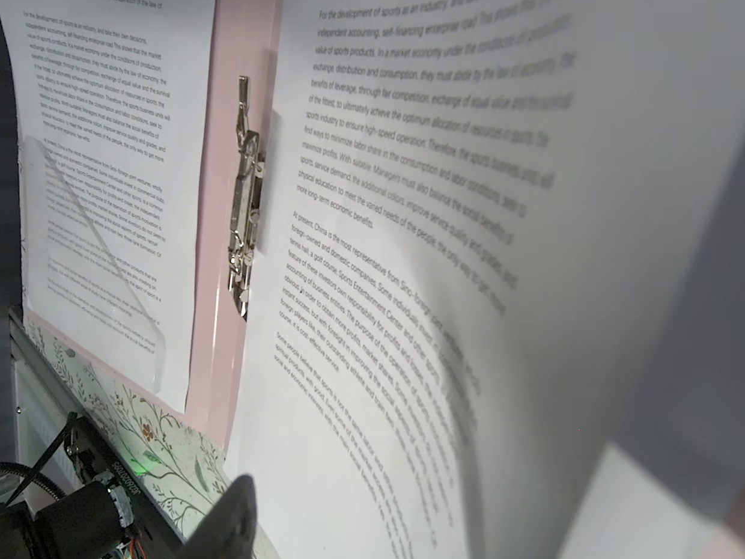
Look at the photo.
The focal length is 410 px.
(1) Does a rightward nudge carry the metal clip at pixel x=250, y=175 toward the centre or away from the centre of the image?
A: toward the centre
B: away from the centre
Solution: A
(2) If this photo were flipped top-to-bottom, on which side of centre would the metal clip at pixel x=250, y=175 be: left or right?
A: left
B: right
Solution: A
